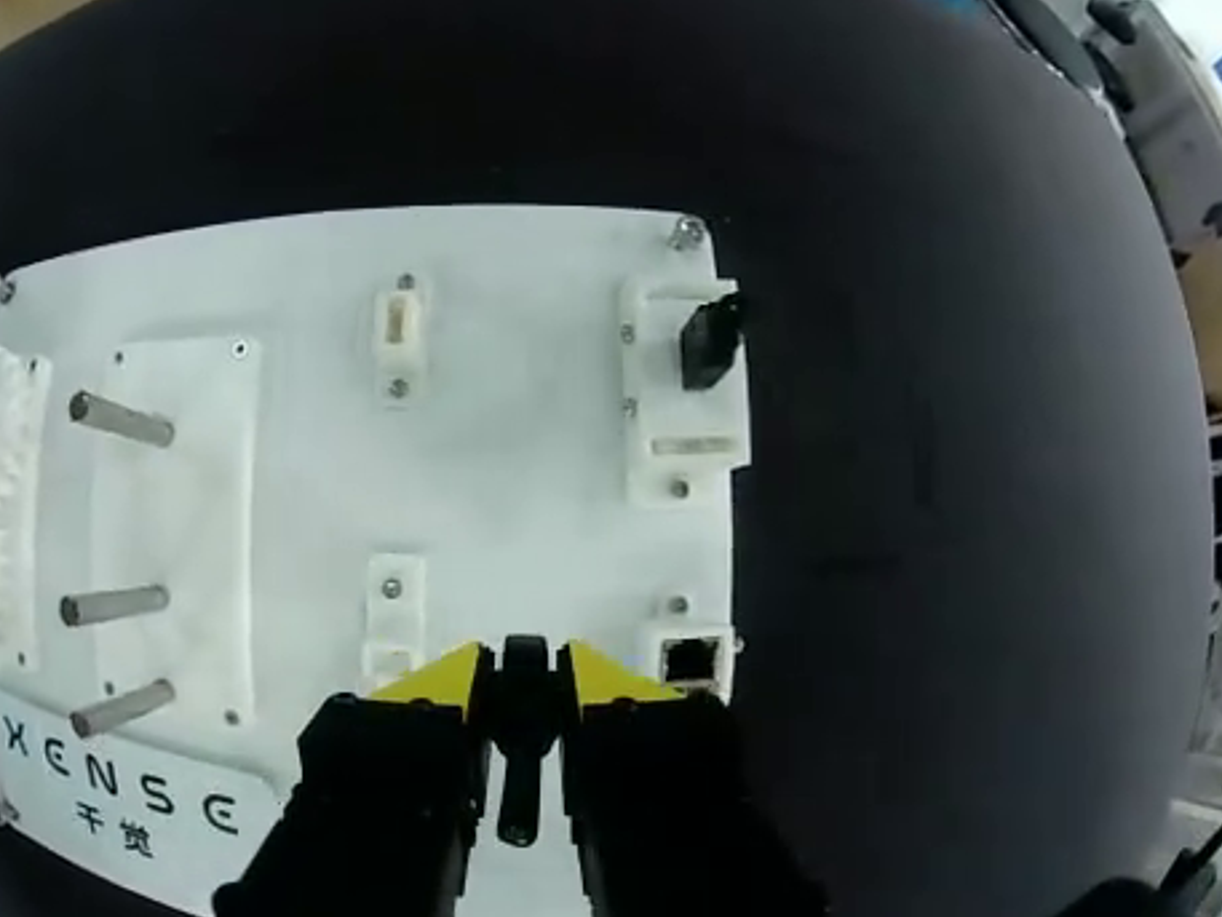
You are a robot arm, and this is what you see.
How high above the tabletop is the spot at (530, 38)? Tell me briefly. It's 0 mm up.
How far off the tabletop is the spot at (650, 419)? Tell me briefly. It's 28 mm up.
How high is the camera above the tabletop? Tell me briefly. It's 162 mm up.
